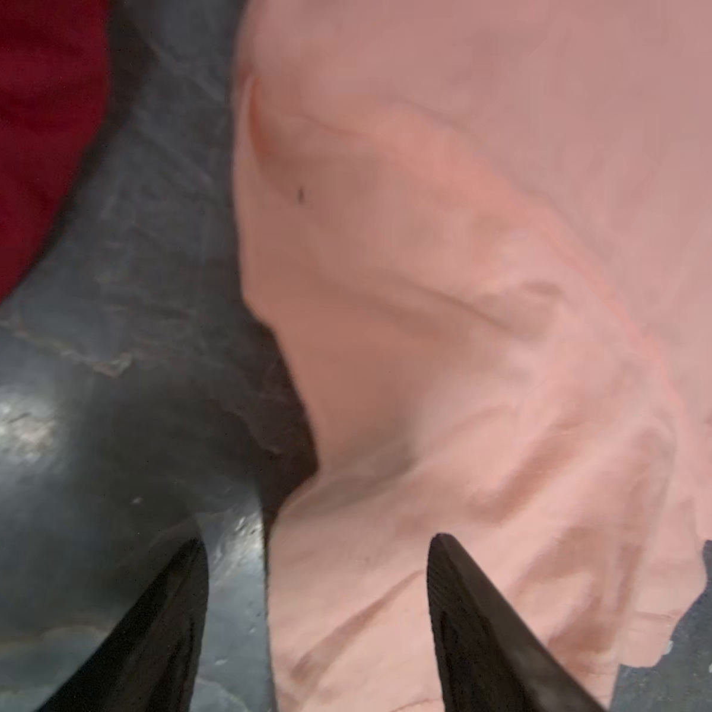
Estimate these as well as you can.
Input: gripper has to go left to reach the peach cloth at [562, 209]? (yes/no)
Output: no
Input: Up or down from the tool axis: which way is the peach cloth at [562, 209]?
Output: up
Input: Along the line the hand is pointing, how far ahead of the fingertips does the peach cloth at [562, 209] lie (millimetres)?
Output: 50 mm
